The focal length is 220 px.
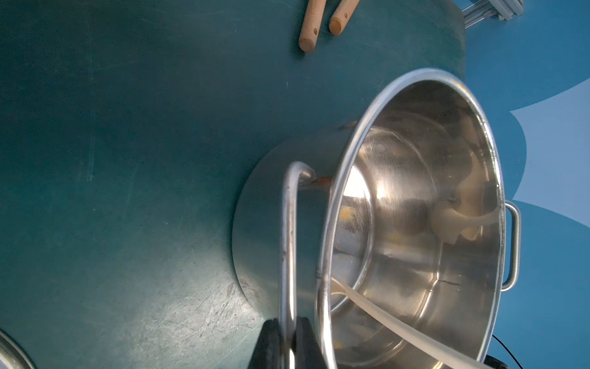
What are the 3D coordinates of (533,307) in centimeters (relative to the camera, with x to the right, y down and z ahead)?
(55.5, 26.8, 51.0)

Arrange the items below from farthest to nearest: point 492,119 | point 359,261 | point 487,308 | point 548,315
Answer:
point 492,119, point 548,315, point 359,261, point 487,308

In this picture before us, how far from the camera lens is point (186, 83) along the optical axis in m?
0.22

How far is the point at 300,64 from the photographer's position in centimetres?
29.3

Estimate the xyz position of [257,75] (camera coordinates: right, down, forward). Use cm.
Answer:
(-4.5, -12.1, 26.0)

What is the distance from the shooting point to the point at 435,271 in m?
0.27

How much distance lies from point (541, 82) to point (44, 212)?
2.912 feet

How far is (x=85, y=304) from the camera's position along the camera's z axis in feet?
0.59

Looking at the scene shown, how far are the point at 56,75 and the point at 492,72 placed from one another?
0.86m

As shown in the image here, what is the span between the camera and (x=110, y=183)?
0.613 ft

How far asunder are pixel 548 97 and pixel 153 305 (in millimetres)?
835

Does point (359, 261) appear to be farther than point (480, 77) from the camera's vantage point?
No

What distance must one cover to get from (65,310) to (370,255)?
34.2 centimetres

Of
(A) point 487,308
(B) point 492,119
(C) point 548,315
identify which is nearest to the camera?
(A) point 487,308

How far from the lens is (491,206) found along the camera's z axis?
0.23 m

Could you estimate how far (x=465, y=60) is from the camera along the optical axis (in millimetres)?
633

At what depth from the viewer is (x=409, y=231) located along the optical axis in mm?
298

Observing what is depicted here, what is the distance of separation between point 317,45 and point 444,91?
0.669 ft

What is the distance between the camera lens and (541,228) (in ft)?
1.68

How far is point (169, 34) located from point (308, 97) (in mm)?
169

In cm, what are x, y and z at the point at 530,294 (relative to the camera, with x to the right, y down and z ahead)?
(55.3, 24.1, 51.4)

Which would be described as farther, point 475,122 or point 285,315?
point 475,122

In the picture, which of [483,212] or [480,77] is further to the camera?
[480,77]
